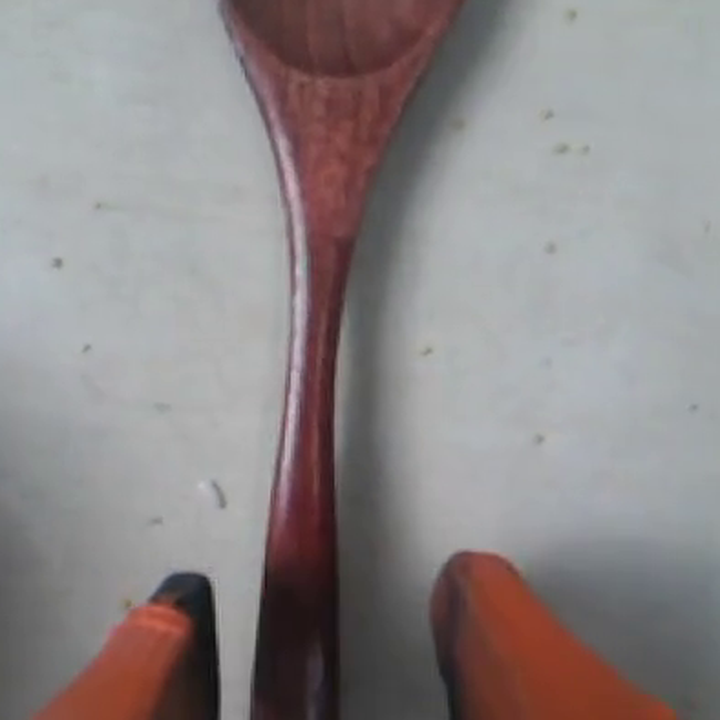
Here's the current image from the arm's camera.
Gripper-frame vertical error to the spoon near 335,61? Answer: up: 2.9in
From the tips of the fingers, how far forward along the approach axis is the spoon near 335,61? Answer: 1.5in
